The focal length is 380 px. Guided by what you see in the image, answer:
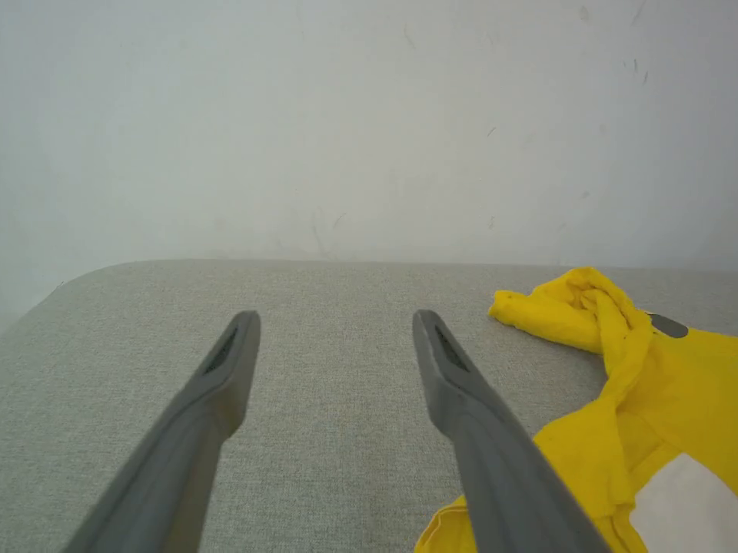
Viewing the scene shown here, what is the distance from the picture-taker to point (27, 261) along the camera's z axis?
23.50 inches

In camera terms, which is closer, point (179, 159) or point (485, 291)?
point (485, 291)

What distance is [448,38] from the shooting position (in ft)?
1.42

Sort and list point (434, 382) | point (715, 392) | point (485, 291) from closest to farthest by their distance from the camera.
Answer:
point (434, 382) → point (715, 392) → point (485, 291)

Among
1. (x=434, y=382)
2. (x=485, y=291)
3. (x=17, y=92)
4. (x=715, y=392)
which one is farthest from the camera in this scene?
(x=17, y=92)

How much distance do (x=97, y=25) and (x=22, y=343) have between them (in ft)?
1.22

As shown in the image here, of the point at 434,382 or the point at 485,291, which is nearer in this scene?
the point at 434,382

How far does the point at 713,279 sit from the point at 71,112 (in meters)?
0.80

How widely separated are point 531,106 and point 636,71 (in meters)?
0.13

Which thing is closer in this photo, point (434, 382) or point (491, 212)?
point (434, 382)

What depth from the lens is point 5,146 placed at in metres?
0.48

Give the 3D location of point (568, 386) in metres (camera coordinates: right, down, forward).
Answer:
(0.135, 0.075, 0.264)

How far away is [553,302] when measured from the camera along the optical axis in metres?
0.30

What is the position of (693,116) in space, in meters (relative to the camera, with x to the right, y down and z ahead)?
(0.416, -0.206, 0.483)

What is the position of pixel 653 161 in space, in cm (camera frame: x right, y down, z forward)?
(38.5, -15.6, 51.8)

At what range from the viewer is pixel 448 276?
40.3 cm

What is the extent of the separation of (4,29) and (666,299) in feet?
2.61

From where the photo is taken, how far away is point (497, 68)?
1.478ft

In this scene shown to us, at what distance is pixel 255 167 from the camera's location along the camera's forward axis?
20.34 inches

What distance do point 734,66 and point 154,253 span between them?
0.84m

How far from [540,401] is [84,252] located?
26.82 inches

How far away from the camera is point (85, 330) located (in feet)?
1.04

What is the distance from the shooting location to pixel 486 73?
454 millimetres
